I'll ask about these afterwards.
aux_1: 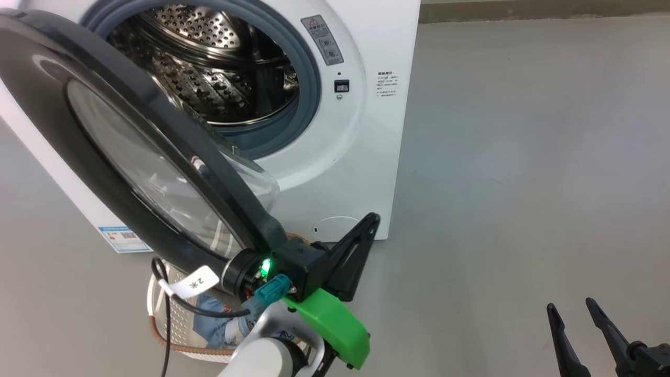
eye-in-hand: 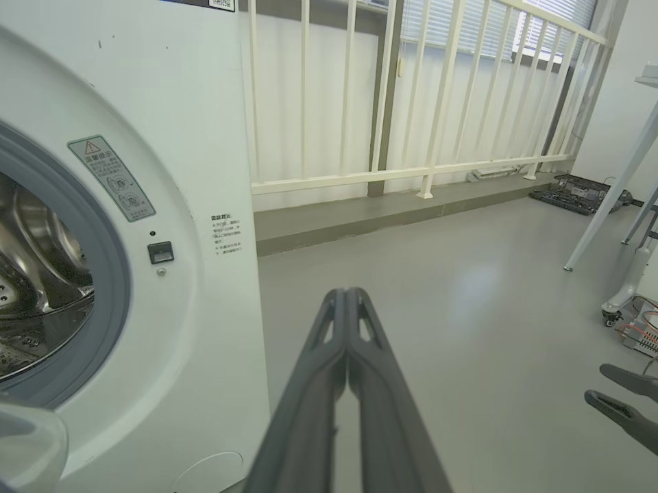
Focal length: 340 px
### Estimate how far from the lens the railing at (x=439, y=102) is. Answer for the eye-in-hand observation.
58.5 in.

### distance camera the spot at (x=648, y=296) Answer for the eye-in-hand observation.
37.8 in.

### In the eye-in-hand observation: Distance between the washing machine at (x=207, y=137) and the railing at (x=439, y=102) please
56.2 in.

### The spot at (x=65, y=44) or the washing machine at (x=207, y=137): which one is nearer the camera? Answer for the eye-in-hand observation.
The spot at (x=65, y=44).

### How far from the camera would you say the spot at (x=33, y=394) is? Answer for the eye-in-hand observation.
13.9 in.

